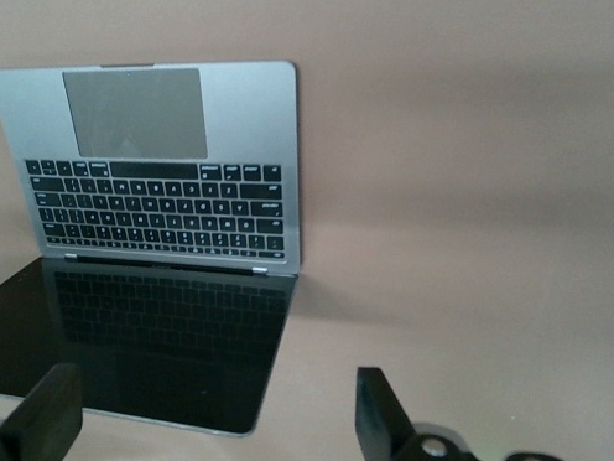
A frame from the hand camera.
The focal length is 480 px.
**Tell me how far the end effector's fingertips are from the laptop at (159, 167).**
Straight-line range from the fingertips to the laptop: 32.7 cm.

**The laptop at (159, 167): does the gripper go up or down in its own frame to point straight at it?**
For pointing at the laptop at (159, 167), the required vertical shift in the end effector's frame is up.

